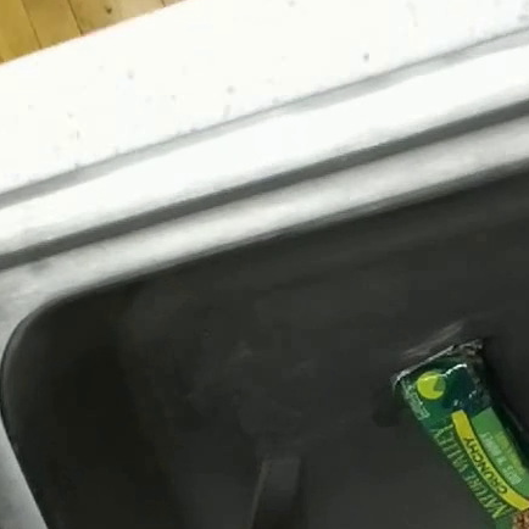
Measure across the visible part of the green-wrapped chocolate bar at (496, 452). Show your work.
True size ≈ 3.8 cm
Edge pixels: (461, 476), (525, 434)
Apparent size = √((525 − 461)² + (476 − 434)²) = 77 px
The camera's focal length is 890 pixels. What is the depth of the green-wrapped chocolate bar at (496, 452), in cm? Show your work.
Depth = focal length × true size / apparent size = 890 × 3.8 / 77 = 43.9 cm
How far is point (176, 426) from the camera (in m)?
0.48
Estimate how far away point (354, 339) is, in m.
0.46
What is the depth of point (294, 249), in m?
0.44
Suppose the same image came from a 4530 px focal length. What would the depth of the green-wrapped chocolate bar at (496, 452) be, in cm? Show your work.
Depth = focal length × true size / apparent size = 4530 × 3.8 / 77 = 223.6 cm
